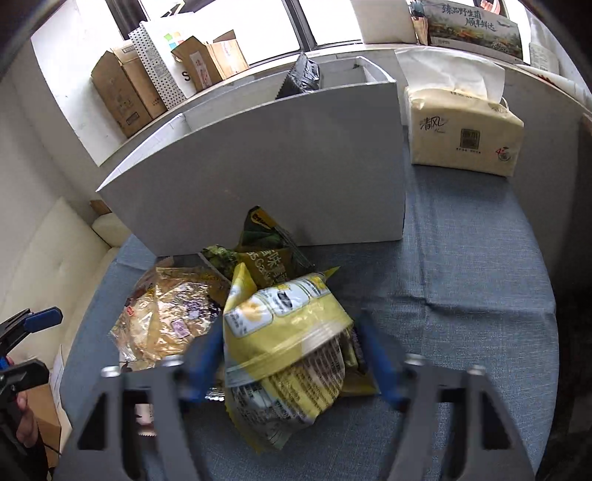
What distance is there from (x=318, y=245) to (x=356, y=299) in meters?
0.060

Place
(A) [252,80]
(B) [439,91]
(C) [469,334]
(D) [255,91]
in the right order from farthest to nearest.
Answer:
1. (A) [252,80]
2. (D) [255,91]
3. (B) [439,91]
4. (C) [469,334]

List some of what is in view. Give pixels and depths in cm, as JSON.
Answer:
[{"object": "white box", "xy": [259, 178], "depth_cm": 14.2}, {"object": "tissue pack", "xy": [463, 130], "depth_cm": 15.3}, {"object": "dark packet", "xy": [302, 76], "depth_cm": 15.3}, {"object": "yellow packet", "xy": [289, 344], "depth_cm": 8.2}]

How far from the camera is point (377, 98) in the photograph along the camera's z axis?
8.7 cm

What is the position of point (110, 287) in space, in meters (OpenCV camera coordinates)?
(-0.279, 0.048, 0.266)

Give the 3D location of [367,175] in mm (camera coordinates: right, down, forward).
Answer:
(46, -49, 126)

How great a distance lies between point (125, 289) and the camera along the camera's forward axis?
248mm

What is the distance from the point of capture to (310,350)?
0.271ft

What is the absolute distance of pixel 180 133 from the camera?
0.293 m

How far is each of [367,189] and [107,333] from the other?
0.328m

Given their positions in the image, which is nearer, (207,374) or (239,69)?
(207,374)

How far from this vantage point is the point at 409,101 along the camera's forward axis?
0.170m

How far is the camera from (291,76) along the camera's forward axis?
0.477ft

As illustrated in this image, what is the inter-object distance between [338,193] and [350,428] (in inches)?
5.77

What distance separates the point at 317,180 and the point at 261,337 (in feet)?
0.325

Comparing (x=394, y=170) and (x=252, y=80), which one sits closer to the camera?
(x=394, y=170)

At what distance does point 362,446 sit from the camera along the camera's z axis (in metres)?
0.092

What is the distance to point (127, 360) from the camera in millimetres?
130
